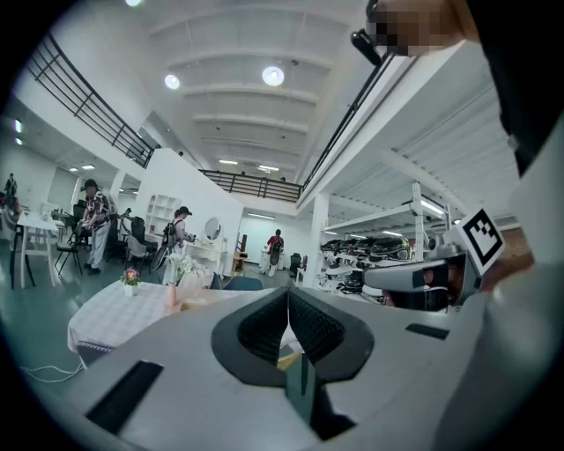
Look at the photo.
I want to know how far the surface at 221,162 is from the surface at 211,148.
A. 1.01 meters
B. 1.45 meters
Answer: A
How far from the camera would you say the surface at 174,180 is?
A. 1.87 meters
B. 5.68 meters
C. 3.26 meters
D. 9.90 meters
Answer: C
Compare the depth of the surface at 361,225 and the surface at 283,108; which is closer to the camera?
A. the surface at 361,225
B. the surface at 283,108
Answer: A
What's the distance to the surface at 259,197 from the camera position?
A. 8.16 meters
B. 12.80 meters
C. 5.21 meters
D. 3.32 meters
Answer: C
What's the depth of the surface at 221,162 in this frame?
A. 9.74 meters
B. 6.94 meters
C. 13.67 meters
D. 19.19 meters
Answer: B
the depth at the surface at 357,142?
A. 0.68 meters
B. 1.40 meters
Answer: B
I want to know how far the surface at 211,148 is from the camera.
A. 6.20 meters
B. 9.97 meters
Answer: A
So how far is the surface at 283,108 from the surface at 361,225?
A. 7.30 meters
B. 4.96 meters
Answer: B
